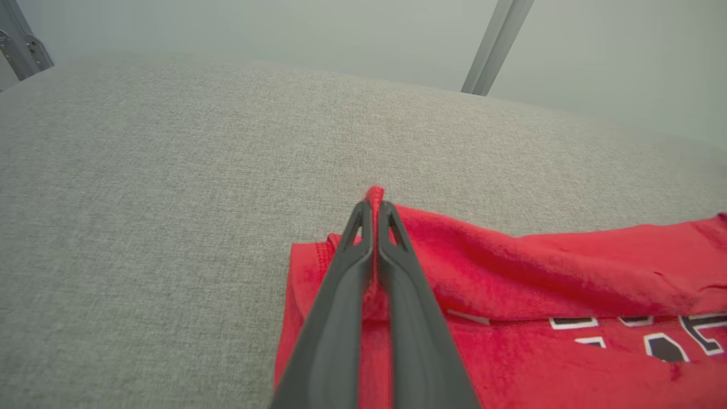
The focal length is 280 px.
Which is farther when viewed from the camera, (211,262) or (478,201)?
(478,201)

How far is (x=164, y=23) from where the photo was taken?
21.43 inches

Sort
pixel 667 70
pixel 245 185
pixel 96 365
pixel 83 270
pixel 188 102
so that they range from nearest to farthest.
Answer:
pixel 96 365, pixel 83 270, pixel 245 185, pixel 188 102, pixel 667 70

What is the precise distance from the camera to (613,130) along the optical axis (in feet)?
1.19

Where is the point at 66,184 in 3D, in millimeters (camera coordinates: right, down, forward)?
(-185, -6, 162)

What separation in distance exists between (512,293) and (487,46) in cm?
62.7

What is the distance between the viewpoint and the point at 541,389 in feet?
0.40

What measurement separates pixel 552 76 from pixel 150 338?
0.83 meters

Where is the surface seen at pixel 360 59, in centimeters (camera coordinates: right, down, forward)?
(-0.6, -30.0, 61.1)

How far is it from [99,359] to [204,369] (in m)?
0.04

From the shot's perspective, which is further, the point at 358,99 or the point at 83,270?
the point at 358,99

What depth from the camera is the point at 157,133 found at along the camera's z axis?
0.20 m

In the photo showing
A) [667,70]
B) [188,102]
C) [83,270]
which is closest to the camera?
[83,270]

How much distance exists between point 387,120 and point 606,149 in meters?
0.26

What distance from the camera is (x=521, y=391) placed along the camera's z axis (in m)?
0.12

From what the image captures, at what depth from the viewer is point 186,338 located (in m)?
0.12

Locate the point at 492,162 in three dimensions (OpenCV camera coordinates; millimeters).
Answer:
(114, -29, 243)

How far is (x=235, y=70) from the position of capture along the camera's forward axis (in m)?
0.30

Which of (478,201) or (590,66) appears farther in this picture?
(590,66)

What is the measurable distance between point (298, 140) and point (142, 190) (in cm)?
10.9

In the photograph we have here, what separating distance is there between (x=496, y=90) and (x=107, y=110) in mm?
730

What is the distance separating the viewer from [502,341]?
13.8 centimetres

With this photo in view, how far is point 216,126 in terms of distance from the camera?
0.22 meters
